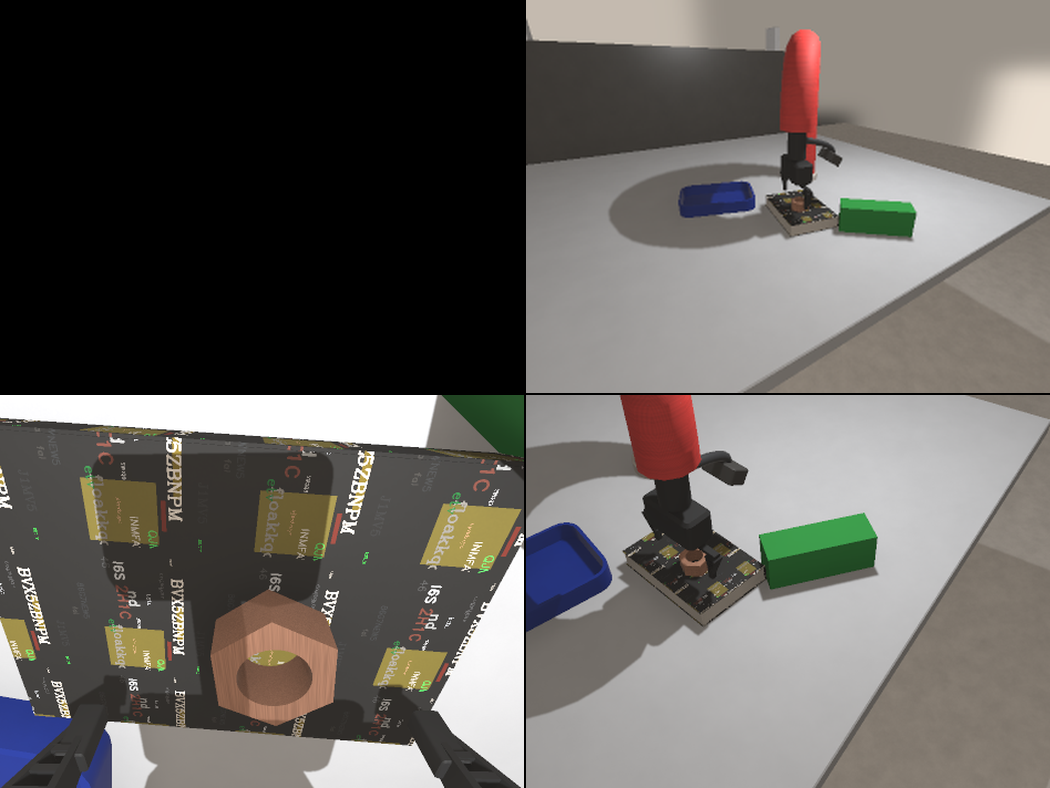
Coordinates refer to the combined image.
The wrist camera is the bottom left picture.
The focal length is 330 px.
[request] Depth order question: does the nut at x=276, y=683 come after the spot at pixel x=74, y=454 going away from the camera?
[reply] Yep.
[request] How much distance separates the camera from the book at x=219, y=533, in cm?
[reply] Somewhere near 10.4 centimeters.
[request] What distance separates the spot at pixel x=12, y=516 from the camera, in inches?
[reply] Roughly 3.9 inches from the viewpoint.
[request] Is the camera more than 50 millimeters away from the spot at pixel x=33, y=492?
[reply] Yep.
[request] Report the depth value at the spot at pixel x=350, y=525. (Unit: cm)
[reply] 10.5 centimeters from the camera.
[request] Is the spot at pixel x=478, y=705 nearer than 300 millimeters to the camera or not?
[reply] Yep.
